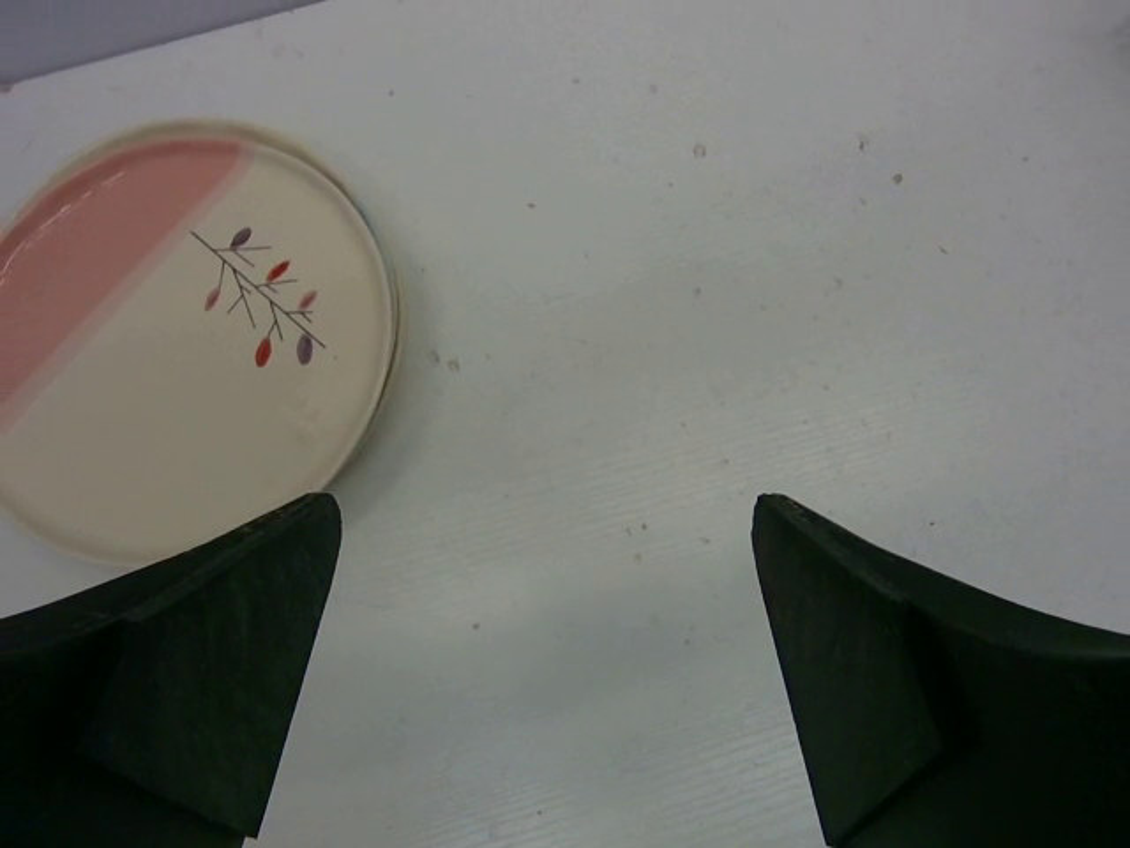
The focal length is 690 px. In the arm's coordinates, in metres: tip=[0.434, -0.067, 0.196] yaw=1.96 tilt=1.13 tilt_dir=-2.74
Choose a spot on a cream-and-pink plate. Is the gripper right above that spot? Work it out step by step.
Cream-and-pink plate: pixel (202, 310)
Where the gripper would land: (572, 562)
Offset right in the picture ≈ -0.176 m
Offset up in the picture ≈ 0.116 m
Picture right, in the arm's axes = (cos(yaw), sin(yaw)) = (cos(1.96), sin(1.96)) = (-0.379, 0.925)
Picture up, in the arm's axes = (-sin(yaw), cos(yaw)) = (-0.925, -0.379)
Move = offset right × picture right + offset up × picture up = -0.176 × (-0.379, 0.925) + 0.116 × (-0.925, -0.379) = (-0.041, -0.207) m
Goal = tip + move = (0.434, -0.067) + (-0.041, -0.207) = (0.393, -0.274) m
Length of the move = √((-0.041)² + (-0.207)²) = 0.211 m
Lined up (within 0.02 m)? 0.211 ≥ 0.02, so no
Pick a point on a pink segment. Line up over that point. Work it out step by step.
Pink segment: pixel (73, 255)
Where the gripper would land: (572, 562)
Offset right in the picture ≈ -0.244 m
Offset up in the picture ≈ 0.146 m
Picture right, in the arm's axes = (cos(yaw), sin(yaw)) = (cos(1.96), sin(1.96)) = (-0.379, 0.925)
Picture up, in the arm's axes = (-sin(yaw), cos(yaw)) = (-0.925, -0.379)
Move = offset right × picture right + offset up × picture up = -0.244 × (-0.379, 0.925) + 0.146 × (-0.925, -0.379) = (-0.043, -0.281) m
Goal = tip + move = (0.434, -0.067) + (-0.043, -0.281) = (0.391, -0.348) m
Length of the move = √((-0.043)² + (-0.281)²) = 0.284 m
Already lined up (within 0.02 m)? 0.284 ≥ 0.02, so no
